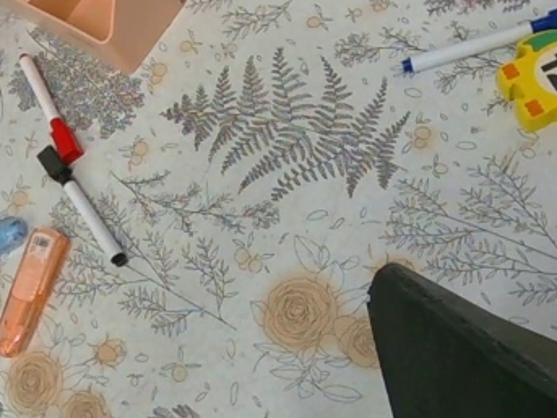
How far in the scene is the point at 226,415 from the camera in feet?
1.28

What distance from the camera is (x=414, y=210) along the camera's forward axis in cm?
40.5

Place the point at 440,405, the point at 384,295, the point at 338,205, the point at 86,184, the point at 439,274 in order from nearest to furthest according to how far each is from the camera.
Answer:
the point at 440,405, the point at 384,295, the point at 439,274, the point at 338,205, the point at 86,184

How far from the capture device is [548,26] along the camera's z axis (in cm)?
41.1

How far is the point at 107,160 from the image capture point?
46.5 cm

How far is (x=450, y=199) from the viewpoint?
402 millimetres

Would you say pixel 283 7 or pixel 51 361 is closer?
pixel 51 361

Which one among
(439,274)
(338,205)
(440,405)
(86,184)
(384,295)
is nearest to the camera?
(440,405)

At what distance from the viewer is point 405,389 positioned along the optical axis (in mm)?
133

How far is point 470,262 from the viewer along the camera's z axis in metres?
0.39

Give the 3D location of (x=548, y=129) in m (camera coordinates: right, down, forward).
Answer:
(0.143, -0.043, 0.402)

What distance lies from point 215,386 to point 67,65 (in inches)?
10.21

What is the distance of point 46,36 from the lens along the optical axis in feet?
1.70

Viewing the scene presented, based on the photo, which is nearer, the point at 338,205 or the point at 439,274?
the point at 439,274

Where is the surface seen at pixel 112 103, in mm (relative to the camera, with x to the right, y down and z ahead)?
(-116, -74, 479)

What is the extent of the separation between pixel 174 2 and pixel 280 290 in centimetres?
21.7

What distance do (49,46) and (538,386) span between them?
1.615ft

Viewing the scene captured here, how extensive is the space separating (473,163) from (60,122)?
0.27 m

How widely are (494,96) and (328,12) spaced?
0.12 metres

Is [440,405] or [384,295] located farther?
[384,295]

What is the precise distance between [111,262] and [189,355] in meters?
0.08

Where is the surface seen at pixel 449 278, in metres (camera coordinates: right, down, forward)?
(0.088, 0.037, 0.388)

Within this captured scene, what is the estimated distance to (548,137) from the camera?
1.316 feet
